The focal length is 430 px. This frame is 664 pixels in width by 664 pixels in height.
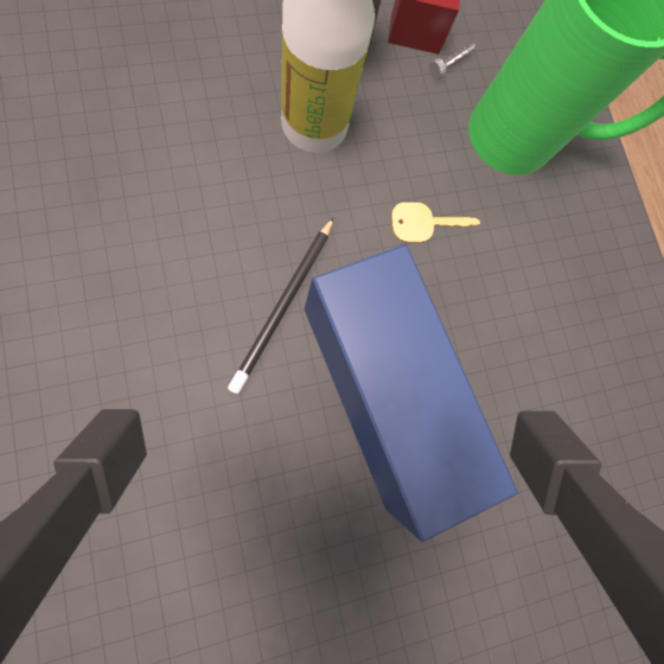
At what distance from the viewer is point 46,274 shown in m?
0.253

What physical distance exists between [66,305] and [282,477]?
0.531ft

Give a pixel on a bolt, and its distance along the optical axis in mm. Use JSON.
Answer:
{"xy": [441, 66], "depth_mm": 301}

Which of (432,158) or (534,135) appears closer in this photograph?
(534,135)

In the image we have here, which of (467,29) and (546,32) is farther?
(467,29)

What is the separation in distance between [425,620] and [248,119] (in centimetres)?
33.0

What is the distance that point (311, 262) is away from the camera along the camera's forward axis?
268 millimetres

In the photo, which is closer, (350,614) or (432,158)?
(350,614)

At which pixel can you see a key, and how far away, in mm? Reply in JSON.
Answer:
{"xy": [421, 222], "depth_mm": 286}

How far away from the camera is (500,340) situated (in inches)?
11.07

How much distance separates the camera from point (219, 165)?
279mm

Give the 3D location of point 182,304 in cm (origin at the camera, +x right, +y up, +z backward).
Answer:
(-9.1, 1.7, -26.0)

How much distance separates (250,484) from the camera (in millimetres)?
246

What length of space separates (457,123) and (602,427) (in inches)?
9.09

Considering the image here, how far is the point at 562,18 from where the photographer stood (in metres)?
0.208

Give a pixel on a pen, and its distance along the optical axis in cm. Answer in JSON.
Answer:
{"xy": [280, 310], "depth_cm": 25.9}

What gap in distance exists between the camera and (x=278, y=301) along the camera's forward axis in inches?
10.33

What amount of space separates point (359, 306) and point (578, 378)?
0.576 feet

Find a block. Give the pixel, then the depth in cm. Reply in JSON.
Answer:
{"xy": [406, 394], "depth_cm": 19.7}

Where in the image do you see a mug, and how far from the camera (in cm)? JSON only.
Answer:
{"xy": [567, 81], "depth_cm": 22.5}

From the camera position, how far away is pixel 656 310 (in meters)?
0.300

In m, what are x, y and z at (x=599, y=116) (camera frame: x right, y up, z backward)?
(0.203, 0.163, -0.324)

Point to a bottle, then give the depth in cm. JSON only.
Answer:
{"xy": [321, 68], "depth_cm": 21.8}
